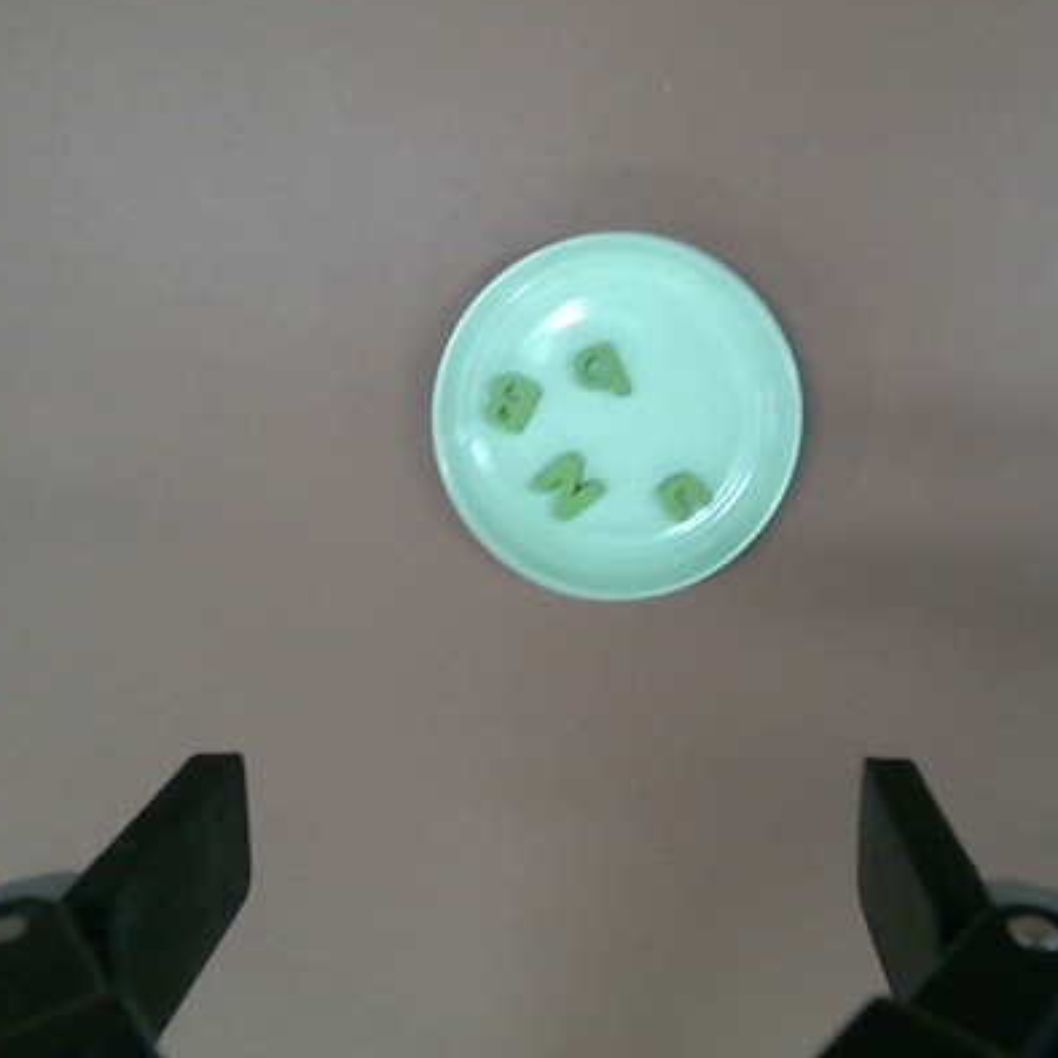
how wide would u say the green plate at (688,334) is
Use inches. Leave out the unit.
7.9
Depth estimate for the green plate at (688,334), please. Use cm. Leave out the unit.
57.8
